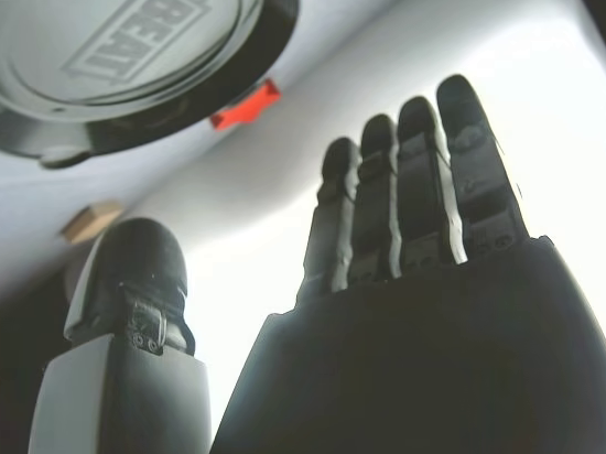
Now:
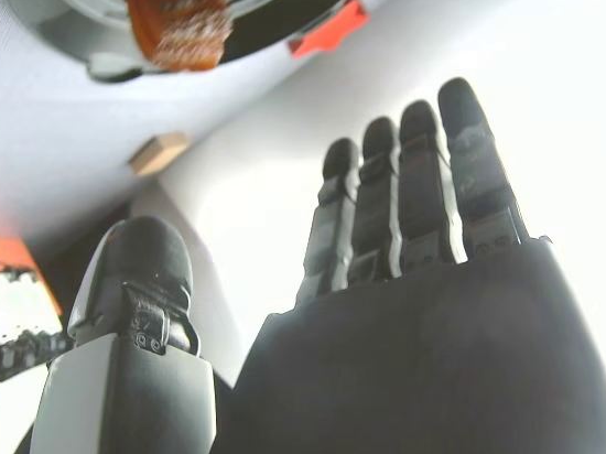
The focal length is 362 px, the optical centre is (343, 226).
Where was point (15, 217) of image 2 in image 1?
out of view
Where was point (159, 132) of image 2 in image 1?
[92, 202]
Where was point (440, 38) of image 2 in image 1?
[344, 108]
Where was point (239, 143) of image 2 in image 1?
[174, 205]
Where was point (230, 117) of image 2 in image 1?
[163, 182]
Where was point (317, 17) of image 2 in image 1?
[232, 102]
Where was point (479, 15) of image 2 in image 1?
[373, 90]
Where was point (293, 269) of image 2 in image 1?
[235, 321]
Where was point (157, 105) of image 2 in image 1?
[89, 179]
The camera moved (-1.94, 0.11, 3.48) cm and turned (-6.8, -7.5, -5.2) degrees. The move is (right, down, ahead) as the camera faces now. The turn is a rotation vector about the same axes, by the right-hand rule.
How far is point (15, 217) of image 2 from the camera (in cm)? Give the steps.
Same point in image 1: out of view, so can't triangulate
Estimated depth ≈ 33.2 cm
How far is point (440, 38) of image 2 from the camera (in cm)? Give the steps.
Same point in image 1: (344, 108)
Lens distortion: small
Without the rotation = (344, 108) rotated by (6.8, 7.5, 5.2) degrees = (406, 60)
Parallax in x = 406 − 440 = -34 px
Pixels from centre = 406 − 343 = 63 px
Depth = (focal length × move right − pixels from centre × move ahead) ÷ parallax = (362 × (-1.94) − 63 × 3.48) ÷ (-34) = (-702.28 − 219.24) ÷ (-34) = -921.52 ÷ (-34) = 27.1 cm
